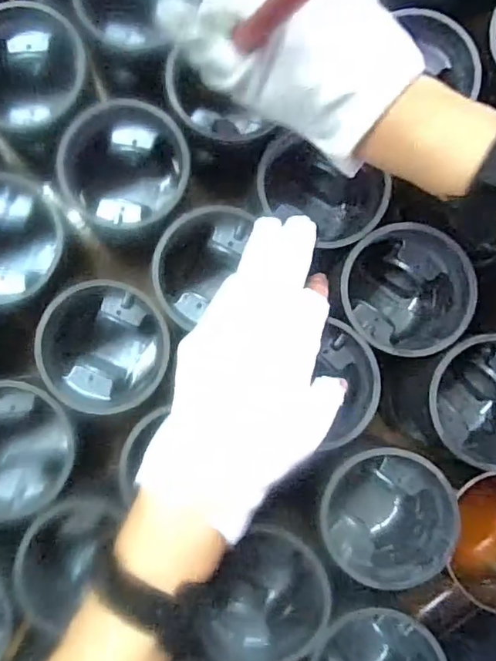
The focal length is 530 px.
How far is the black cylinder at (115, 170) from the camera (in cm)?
39.2
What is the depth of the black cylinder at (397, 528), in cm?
37.2
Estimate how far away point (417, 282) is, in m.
0.349
